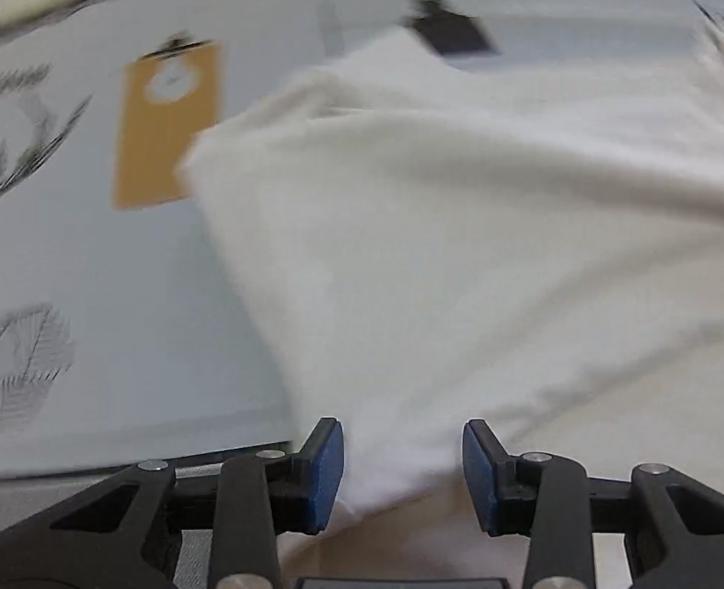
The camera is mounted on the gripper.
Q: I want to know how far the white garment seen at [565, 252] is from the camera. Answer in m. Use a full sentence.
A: The distance between the lens and the white garment seen at [565, 252] is 0.22 m.
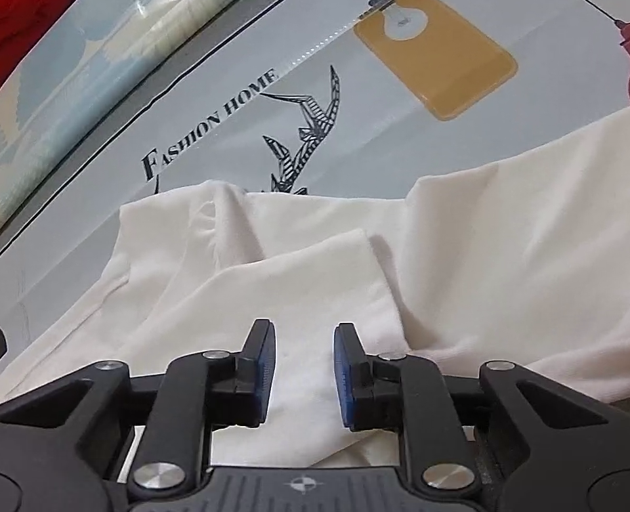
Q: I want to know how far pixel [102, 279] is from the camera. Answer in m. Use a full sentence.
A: The distance between the lens and pixel [102, 279] is 0.34 m.
